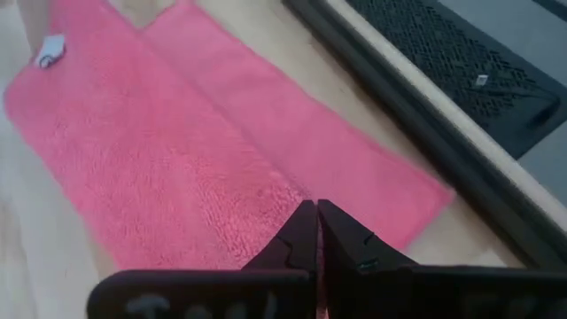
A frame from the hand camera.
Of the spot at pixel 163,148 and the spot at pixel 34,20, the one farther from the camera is the spot at pixel 34,20.
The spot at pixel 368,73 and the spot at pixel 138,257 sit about 8.1 inches from each other.
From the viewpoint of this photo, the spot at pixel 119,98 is 9.3 inches away.
